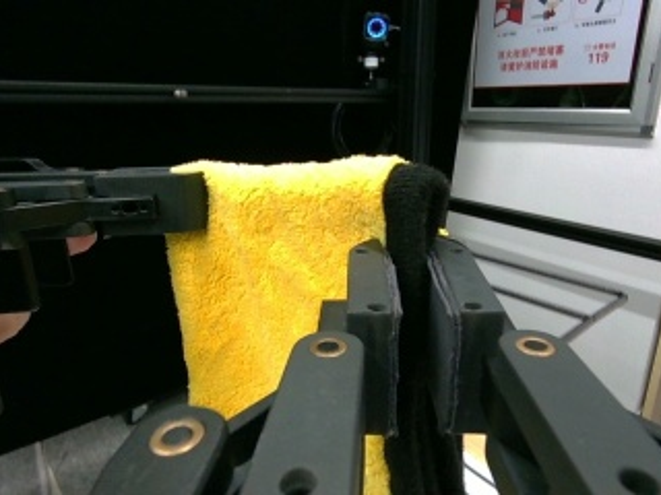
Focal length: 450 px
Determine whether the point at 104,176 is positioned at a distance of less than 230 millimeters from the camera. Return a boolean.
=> true
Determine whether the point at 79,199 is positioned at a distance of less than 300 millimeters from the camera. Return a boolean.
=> true
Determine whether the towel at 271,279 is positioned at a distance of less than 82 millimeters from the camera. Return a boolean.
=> false
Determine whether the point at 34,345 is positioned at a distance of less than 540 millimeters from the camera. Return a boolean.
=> false
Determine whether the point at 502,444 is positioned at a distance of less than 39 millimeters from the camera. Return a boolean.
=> false
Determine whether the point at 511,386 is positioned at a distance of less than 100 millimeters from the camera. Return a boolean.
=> true
